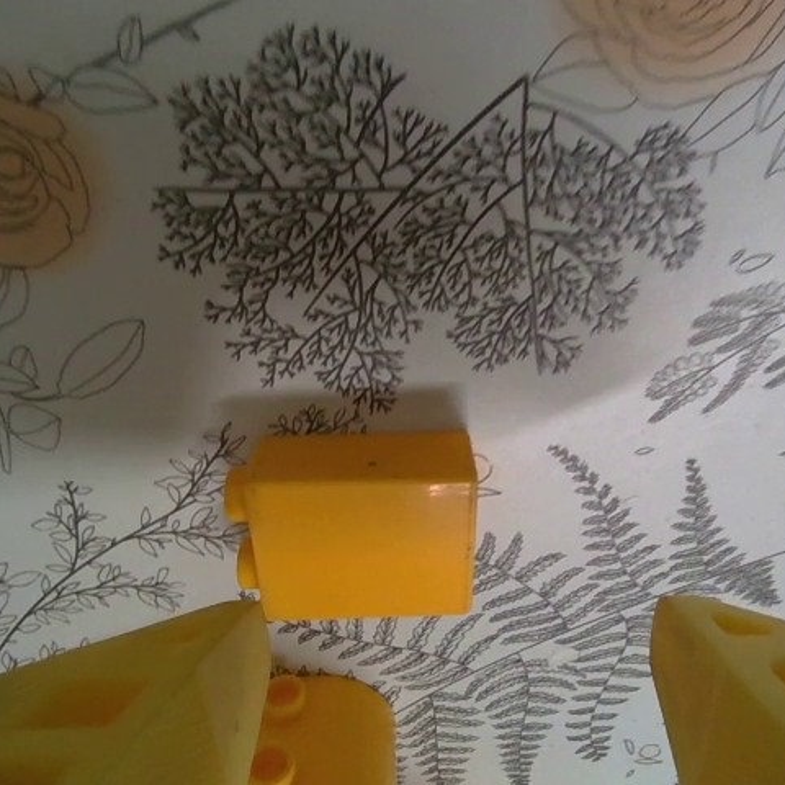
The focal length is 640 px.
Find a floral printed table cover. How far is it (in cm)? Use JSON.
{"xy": [641, 241], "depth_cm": 10.5}
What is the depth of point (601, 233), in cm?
10.4
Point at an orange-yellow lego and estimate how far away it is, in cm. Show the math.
Pixel: (362, 519)
Edges: (249, 528), (475, 523)
Size in the image = √((475 − 249)² + (528 − 523)²) = 226 px
Actual size ≈ 3.8 cm
Depth = focal length × actual size ÷ size in the image = 640 × 3.8 ÷ 226 = 10.8 cm
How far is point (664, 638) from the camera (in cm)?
8.9
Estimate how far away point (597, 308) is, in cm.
11.0
